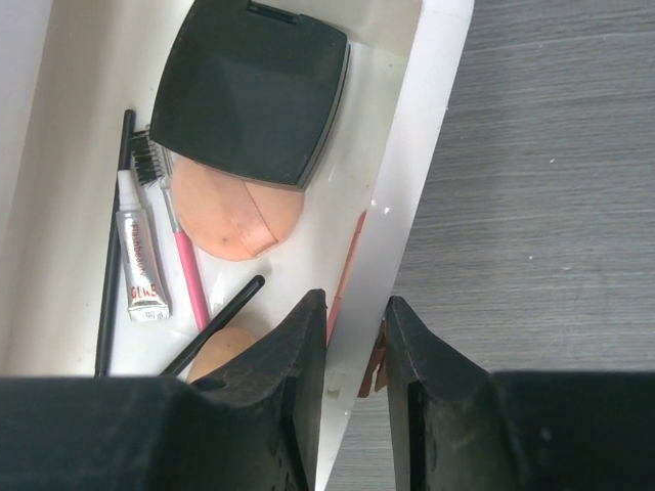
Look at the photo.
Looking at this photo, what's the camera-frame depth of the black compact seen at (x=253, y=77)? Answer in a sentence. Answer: The z-distance from the camera to the black compact seen at (x=253, y=77) is 6.5 inches.
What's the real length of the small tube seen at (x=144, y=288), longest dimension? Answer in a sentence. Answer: The object referred to as the small tube seen at (x=144, y=288) is roughly 2.7 inches long.
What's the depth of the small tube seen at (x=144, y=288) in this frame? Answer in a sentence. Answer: From the lens, the small tube seen at (x=144, y=288) is about 8.0 inches away.
